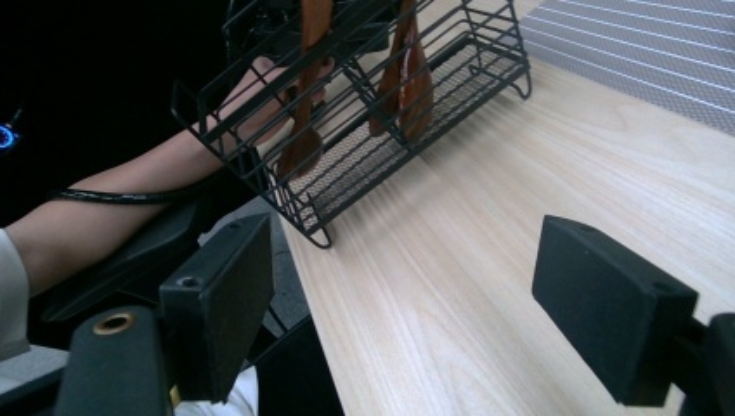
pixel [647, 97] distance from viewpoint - 9 in.
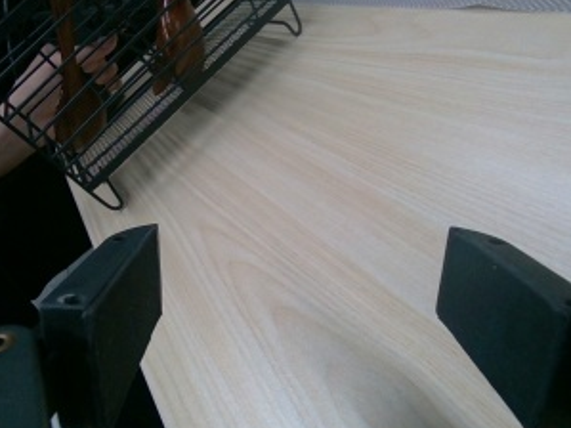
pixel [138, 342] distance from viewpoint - 3 in.
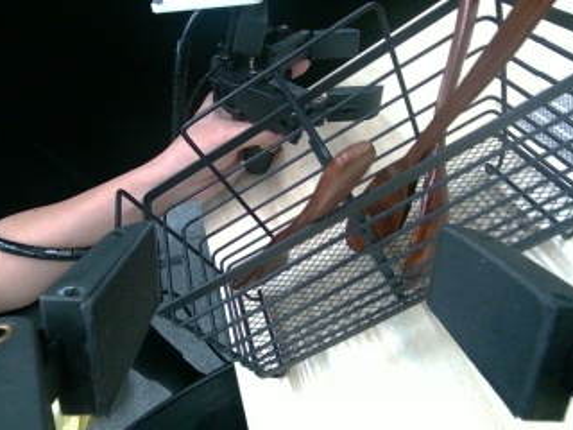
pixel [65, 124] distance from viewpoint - 40 in.
